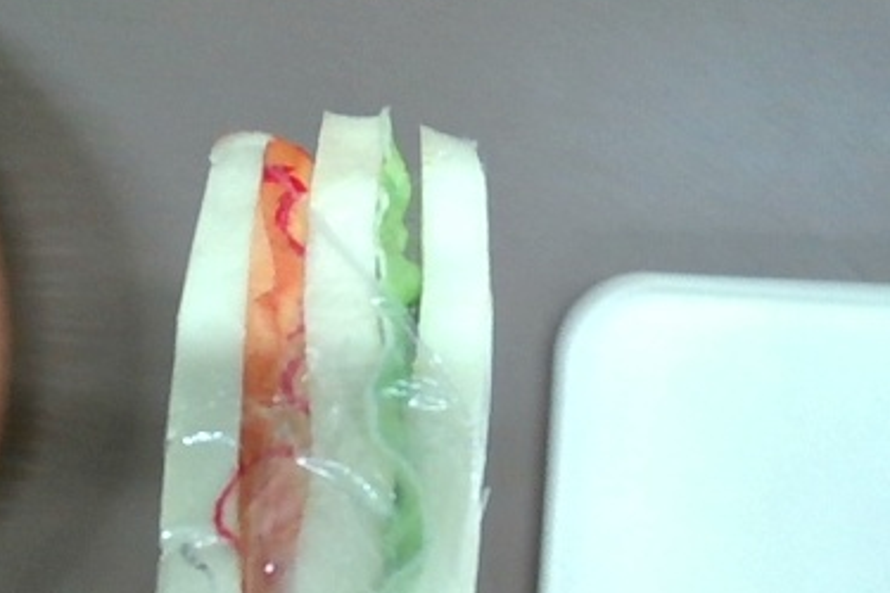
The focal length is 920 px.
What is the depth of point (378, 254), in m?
0.12
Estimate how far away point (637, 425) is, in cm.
36.2
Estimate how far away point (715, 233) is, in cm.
35.2
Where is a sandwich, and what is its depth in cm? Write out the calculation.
Pixel: (331, 392)
Opposite edges: (162, 523), (477, 544)
Size in pixels = √((477 - 162)² + (544 - 523)²) = 316 px
Actual size ≈ 3.9 cm
Depth = focal length · actual size / size in pixels = 920 · 3.9 / 316 = 11.4 cm
